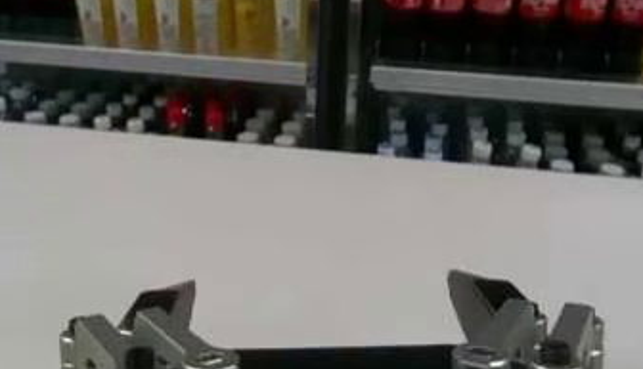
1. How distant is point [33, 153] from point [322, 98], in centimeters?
51.6 cm
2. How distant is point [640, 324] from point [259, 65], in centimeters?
79.5 cm
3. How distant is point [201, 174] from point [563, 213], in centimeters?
29.0 cm
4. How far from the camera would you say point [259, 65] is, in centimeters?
106.5 cm
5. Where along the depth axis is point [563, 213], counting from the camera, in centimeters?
49.2 cm
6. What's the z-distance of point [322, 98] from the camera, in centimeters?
99.3 cm
